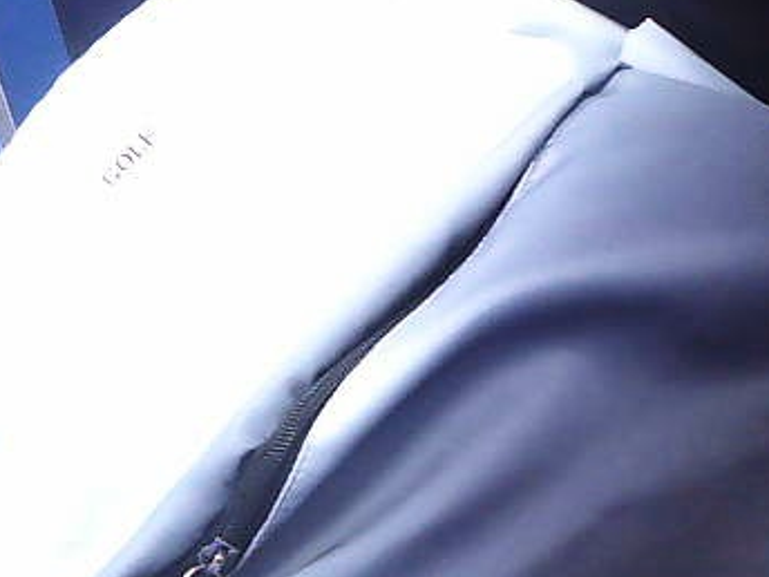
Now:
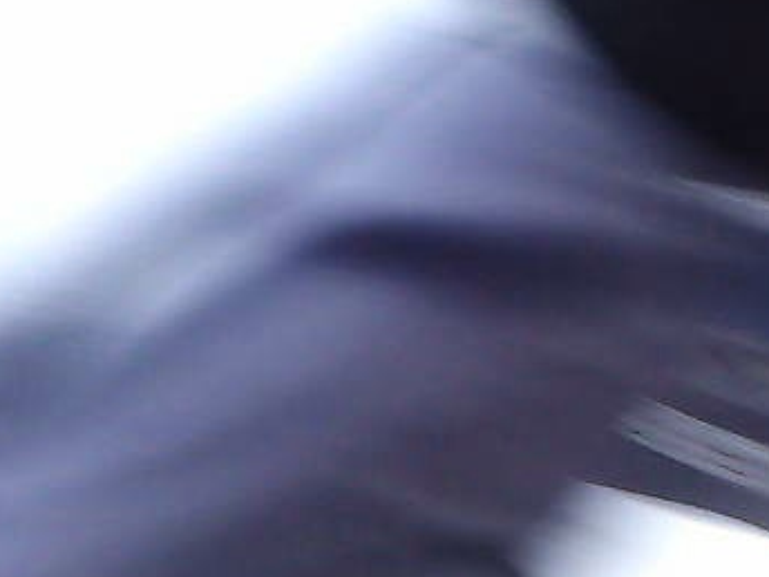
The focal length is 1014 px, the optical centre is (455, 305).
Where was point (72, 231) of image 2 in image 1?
[394, 366]
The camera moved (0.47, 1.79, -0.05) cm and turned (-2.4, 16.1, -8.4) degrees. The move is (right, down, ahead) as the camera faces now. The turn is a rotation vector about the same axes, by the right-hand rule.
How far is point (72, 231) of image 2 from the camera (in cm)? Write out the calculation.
In image 1: (394, 366)
Lens distortion: small
With the camera's turn undone = (394, 366) rotated by (2.4, -16.1, 8.4) degrees = (91, 294)
Disparity in y = 294 - 231 = 63 px
Pixels from centre = 294 - 305 = -11 px
Depth = (focal length · move down - pixels from centre · move ahead) / disparity = (1014 · 1.79 - (-11) · (-0.05)) / 63 = (1815.06 - 0.55) / 63 = 1814.51 / 63 = 28.8 cm
